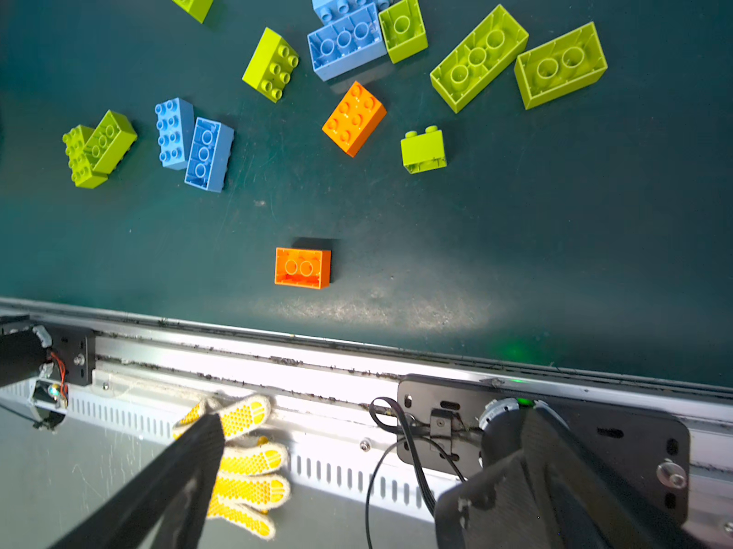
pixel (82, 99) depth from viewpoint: 37.7 centimetres.
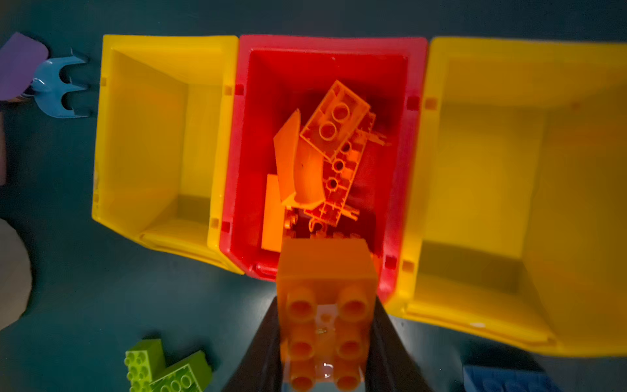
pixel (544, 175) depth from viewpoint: 16.6 centimetres.
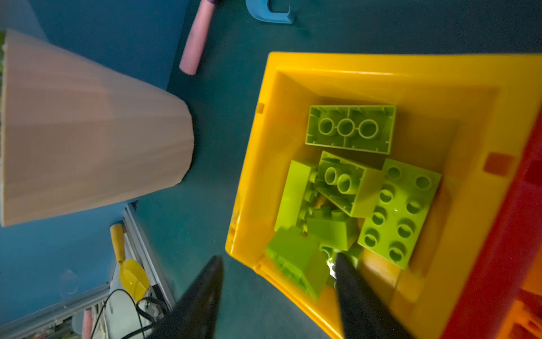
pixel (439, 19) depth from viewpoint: 13.7 centimetres.
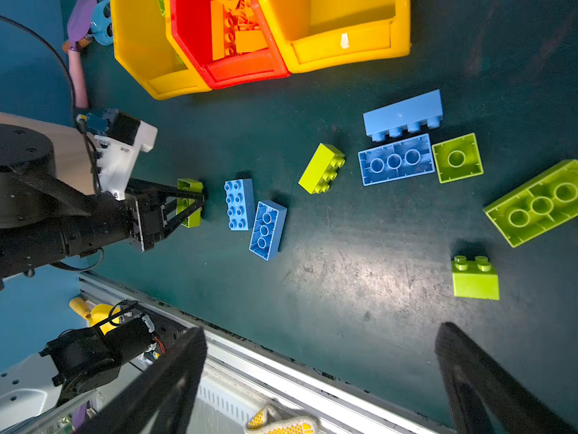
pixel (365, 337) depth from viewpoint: 28.1 centimetres.
